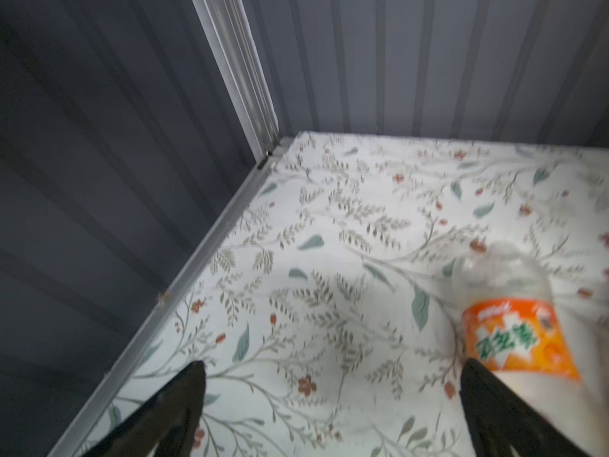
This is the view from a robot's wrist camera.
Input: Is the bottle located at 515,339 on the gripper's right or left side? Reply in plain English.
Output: Looks like right.
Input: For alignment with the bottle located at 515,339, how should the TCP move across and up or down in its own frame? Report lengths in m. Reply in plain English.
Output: Shift 0.113 m to the right and 0.038 m down.
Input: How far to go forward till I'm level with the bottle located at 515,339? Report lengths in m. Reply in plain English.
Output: About 0.048 m, forward only.
